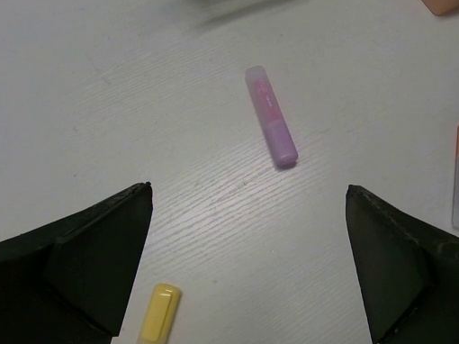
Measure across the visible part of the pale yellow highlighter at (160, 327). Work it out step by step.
Real span ≈ 2.4 cm
Edge pixels: (143, 322), (170, 331)
Apparent span = √((170 - 143)² + (331 - 322)²) = 28 px
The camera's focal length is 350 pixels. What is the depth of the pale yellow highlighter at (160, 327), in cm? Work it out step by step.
Depth = focal length · real span / apparent span = 350 · 2.4 / 28 = 30.0 cm
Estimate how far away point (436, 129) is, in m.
0.383
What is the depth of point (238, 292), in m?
0.321
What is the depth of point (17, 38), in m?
0.412
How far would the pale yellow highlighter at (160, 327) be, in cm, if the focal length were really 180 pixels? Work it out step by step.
Depth = focal length · real span / apparent span = 180 · 2.4 / 28 = 15.4 cm
